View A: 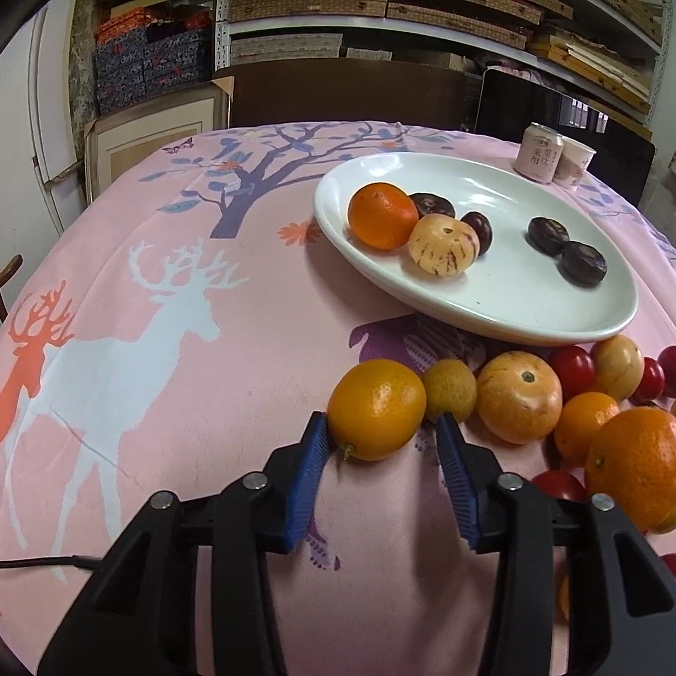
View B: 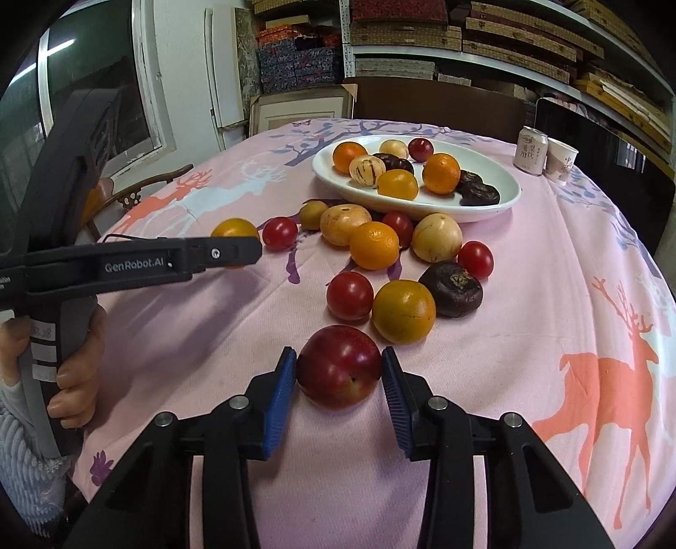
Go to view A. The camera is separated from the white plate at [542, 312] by 187 mm.
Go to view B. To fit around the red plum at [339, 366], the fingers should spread 39 mm.
